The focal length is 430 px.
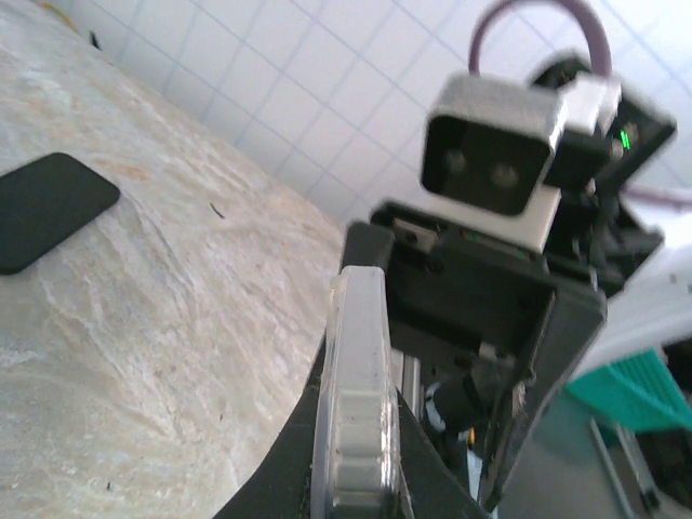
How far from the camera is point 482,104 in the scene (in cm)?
13.7

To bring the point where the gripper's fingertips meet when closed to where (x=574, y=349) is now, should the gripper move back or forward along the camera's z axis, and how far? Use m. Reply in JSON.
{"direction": "forward", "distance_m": 0.052}

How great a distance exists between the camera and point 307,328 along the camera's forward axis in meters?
0.491

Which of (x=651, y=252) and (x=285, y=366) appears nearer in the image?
(x=651, y=252)

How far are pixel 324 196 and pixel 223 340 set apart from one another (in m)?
0.382

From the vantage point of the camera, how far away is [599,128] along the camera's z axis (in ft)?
0.454

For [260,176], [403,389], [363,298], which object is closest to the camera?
[363,298]

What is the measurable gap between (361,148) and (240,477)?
500mm

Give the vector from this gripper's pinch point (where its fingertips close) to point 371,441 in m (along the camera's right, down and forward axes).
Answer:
(0.002, -0.007, -0.036)

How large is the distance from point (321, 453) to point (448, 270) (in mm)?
131

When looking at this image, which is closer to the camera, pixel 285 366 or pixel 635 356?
pixel 285 366

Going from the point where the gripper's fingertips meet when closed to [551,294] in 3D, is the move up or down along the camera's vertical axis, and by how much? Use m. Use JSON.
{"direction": "up", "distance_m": 0.020}

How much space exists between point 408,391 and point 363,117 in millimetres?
403

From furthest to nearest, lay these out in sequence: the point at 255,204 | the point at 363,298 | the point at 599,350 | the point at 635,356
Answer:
1. the point at 635,356
2. the point at 255,204
3. the point at 599,350
4. the point at 363,298

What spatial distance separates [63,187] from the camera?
1.305 feet

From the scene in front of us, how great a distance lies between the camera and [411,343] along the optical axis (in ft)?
0.668

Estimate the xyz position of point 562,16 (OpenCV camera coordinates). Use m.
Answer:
(0.280, -0.314, 0.538)

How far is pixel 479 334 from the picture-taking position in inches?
7.61

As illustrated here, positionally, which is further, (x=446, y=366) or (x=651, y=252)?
(x=651, y=252)

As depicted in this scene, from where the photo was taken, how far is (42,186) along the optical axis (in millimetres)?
385

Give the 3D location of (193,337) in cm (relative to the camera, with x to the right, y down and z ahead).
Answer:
(-14.1, 7.1, 39.3)

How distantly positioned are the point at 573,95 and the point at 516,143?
31mm

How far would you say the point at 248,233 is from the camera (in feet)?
1.738

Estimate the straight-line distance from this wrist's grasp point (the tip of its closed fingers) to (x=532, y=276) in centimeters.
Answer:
10.6

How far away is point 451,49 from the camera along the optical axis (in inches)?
22.67

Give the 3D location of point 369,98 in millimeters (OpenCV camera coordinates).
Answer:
(36, -242, 630)
